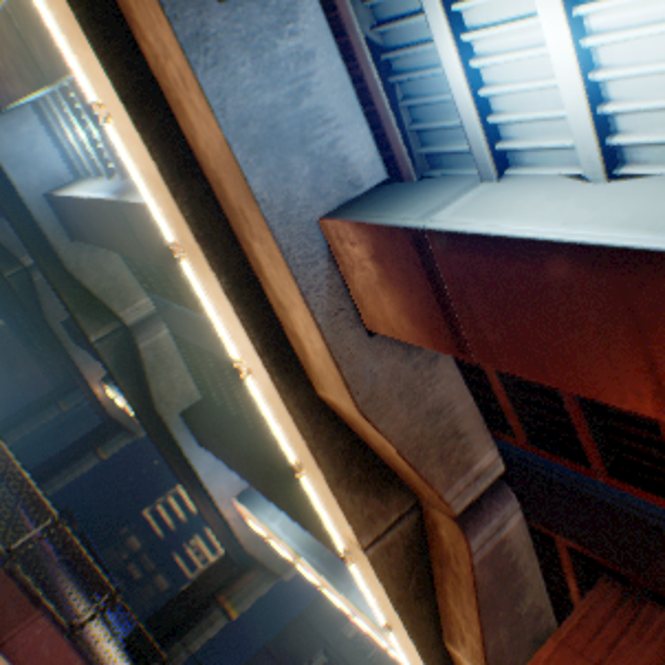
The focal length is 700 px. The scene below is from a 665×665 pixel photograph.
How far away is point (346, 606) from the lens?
92.2 feet

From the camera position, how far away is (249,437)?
29260mm

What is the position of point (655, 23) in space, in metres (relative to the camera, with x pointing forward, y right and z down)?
(6.30, 3.10, -2.97)

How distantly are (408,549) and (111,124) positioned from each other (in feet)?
32.4

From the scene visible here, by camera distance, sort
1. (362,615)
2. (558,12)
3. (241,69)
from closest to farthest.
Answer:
(558,12)
(241,69)
(362,615)

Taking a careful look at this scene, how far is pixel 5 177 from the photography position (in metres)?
29.6

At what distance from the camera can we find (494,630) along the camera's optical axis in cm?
1447

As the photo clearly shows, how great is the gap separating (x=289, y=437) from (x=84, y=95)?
1475 cm

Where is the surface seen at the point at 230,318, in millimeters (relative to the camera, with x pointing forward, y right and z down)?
(12362, -1678, -276)

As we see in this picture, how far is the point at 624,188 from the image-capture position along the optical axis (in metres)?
7.16

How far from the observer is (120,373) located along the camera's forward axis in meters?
33.6

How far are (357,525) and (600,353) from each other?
26.1 feet

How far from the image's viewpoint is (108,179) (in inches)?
998

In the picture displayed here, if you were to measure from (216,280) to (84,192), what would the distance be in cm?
1514

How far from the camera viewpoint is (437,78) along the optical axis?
931 cm

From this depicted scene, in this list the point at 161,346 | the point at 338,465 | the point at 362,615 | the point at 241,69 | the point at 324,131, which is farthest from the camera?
the point at 161,346

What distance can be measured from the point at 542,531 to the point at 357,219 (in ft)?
29.1

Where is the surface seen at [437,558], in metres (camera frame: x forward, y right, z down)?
(14.90, 2.28, 4.71)

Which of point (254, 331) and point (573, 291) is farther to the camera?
point (254, 331)

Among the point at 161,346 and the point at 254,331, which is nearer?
the point at 254,331

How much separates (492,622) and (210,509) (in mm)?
24784

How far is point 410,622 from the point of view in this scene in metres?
15.2

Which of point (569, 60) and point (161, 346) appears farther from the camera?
point (161, 346)
